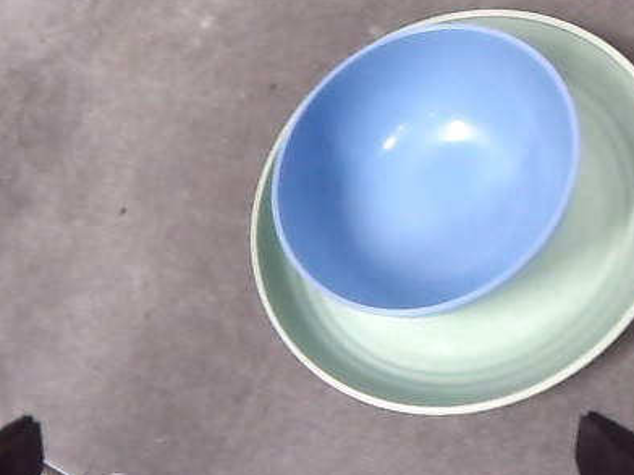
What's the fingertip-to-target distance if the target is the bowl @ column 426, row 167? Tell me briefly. About 0.268 m straight-line.
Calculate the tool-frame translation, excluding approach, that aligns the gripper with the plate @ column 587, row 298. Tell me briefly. Shift 0.120 m right and 0.056 m down.
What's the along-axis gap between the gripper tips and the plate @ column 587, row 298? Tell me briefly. 0.184 m from the fingertips.
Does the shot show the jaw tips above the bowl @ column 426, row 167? No.
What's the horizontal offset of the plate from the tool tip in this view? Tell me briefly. Just about 0.120 m right.
